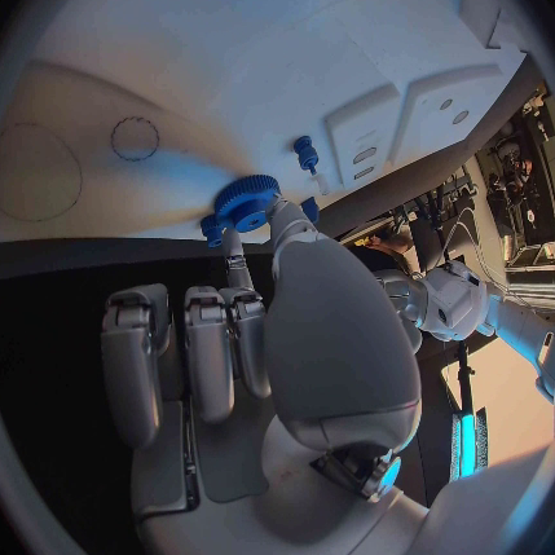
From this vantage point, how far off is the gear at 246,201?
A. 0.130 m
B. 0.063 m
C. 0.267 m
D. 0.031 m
A
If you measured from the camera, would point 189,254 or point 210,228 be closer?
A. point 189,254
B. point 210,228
B
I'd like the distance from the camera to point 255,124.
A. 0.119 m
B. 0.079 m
B
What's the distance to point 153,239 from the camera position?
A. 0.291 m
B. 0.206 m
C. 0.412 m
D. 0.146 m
D
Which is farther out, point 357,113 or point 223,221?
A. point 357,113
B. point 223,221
B
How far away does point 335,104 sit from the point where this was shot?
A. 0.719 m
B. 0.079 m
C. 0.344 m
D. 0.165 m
B
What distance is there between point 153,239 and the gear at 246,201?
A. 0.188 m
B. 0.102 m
B
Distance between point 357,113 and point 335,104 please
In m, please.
0.015 m
